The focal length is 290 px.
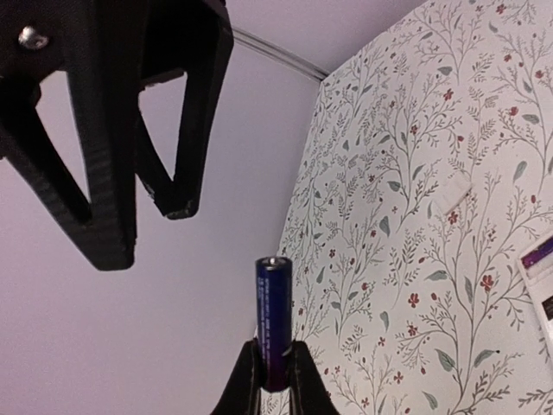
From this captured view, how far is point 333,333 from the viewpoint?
16.21 inches

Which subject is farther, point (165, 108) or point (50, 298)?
point (165, 108)

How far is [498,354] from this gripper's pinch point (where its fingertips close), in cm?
23.5

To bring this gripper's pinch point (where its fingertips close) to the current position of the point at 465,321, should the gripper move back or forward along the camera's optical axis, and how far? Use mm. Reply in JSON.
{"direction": "forward", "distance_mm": 140}

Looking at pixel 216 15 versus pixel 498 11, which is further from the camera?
pixel 498 11

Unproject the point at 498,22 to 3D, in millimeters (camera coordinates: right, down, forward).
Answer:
(307, -246, 268)

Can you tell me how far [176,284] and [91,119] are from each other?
0.630m

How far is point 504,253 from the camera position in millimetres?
219

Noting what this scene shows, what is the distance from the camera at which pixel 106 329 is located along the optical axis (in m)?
0.544

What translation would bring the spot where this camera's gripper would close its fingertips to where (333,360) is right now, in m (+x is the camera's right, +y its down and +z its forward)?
(0.087, 0.181, 0.295)

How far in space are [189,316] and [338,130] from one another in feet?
1.744

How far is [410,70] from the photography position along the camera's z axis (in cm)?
43.7

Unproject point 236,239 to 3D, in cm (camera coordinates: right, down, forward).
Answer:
(-8.9, 8.6, 68.6)

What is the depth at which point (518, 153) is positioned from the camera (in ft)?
0.748

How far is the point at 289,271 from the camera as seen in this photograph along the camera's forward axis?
7.8cm

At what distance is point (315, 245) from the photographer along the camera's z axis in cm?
55.1

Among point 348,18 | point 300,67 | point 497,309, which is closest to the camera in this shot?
point 497,309

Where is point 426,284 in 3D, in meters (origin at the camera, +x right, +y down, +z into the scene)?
(0.173, 0.092, 0.296)

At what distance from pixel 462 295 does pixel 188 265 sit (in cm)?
54.9

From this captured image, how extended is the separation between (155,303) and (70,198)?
61.4cm

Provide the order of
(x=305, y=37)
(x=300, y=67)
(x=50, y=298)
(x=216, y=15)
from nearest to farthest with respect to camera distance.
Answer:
(x=216, y=15), (x=50, y=298), (x=305, y=37), (x=300, y=67)

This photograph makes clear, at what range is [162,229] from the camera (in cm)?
62.5

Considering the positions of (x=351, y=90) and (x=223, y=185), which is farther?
(x=223, y=185)

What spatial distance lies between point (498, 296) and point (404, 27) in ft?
1.706

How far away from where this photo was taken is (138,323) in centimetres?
57.5

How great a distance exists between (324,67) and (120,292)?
811 millimetres

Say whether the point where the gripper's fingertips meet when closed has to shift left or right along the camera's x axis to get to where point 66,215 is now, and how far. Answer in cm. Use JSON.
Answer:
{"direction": "left", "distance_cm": 5.5}
